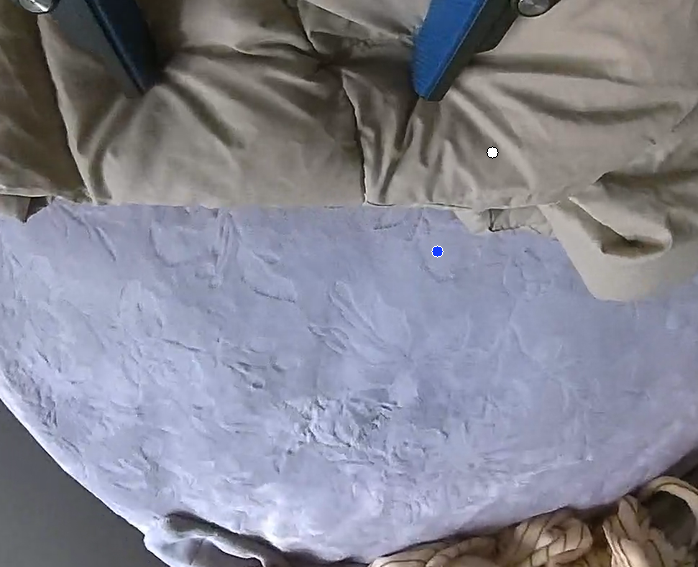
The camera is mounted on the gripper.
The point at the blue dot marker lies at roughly 22.1 cm from the camera.
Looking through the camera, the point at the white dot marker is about 11.8 cm away.
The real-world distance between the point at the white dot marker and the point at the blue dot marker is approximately 10.5 cm.
